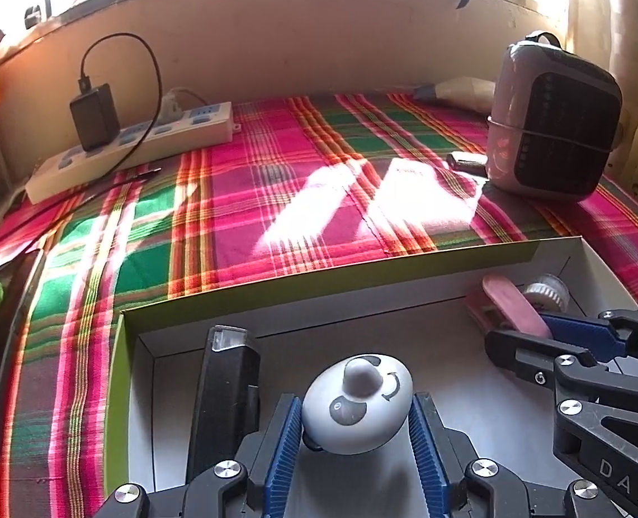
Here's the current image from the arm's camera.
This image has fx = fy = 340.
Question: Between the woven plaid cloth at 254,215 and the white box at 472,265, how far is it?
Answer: 5.5 inches

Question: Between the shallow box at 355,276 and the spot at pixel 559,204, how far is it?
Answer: 9.0 inches

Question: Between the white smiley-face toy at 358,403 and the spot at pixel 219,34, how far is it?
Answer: 18.0 inches

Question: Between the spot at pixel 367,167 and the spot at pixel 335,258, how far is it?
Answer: 4.5 inches

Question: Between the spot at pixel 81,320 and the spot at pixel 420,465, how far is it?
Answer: 7.6 inches

